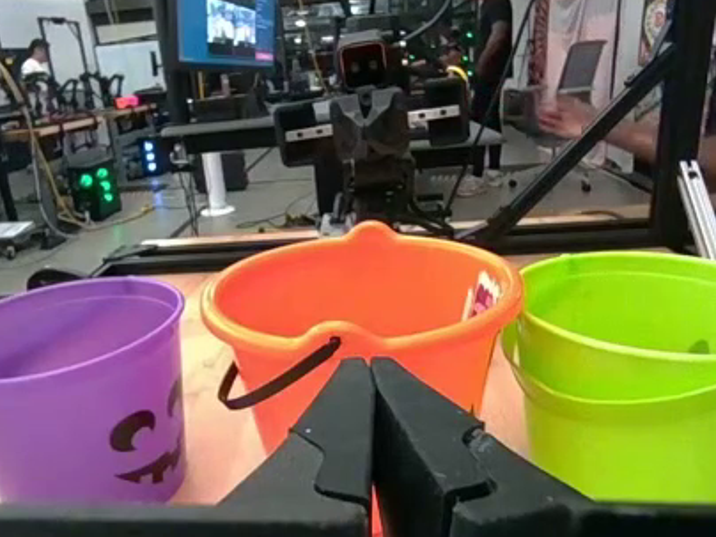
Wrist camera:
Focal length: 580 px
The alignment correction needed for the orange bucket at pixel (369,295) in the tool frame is 0.025 metres right and 0.078 metres down.
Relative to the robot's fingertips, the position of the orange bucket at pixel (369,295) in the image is higher.
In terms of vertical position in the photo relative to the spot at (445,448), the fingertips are further up.
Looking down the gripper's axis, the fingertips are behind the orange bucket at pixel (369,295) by 0.270 metres.
